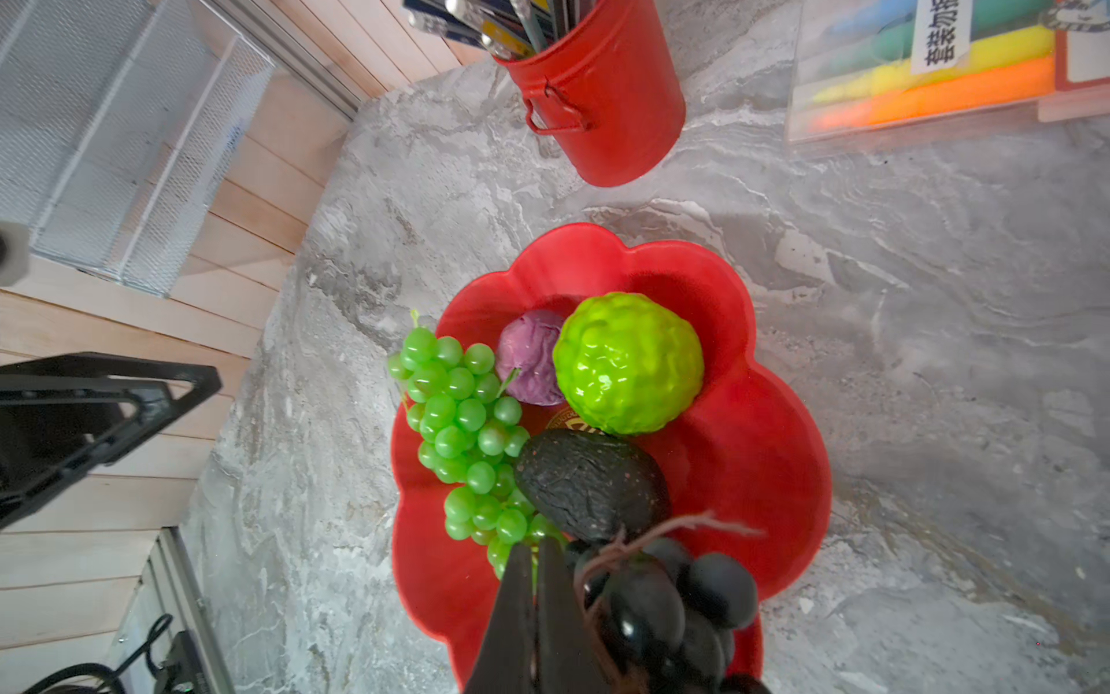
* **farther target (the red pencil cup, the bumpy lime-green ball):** the red pencil cup
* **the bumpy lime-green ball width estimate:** 7.3 centimeters
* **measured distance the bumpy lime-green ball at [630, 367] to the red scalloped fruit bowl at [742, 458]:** 6.6 centimeters
